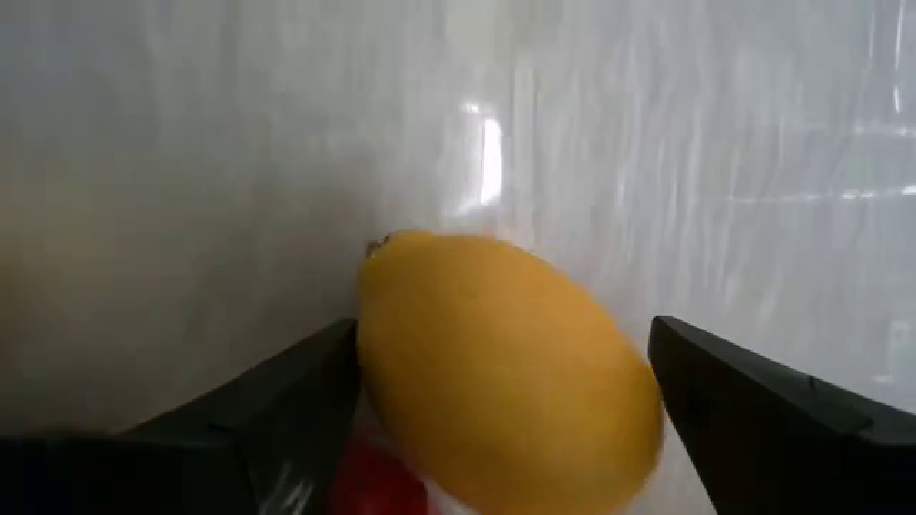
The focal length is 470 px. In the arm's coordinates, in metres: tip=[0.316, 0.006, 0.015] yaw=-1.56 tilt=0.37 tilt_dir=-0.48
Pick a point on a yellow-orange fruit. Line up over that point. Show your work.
Yellow-orange fruit: pixel (503, 379)
Going straight down, the gripper lands at: (505, 338)
Offset right in the picture ~ -0.008 m
Offset up in the picture ~ -0.001 m
Picture right, in the arm's axes = (cos(yaw), sin(yaw)) = (cos(-1.56), sin(-1.56)) = (0.011, -1.000)
Picture up, in the arm's axes = (-sin(yaw), cos(yaw)) = (1.000, 0.011)
Move = offset right * picture right + offset up * picture up = -0.008 * (0.011, -1.000) + (-0.001) * (1.000, 0.011) = (-0.001, 0.008) m
New position = tip + move = (0.316, 0.006) + (-0.001, 0.008) = (0.315, 0.014) m
Distance to move = sqrt((-0.001)**2 + 0.008**2) = 0.008 m
Already lined up (within 0.02 m)? 0.008 < 0.02, so yes
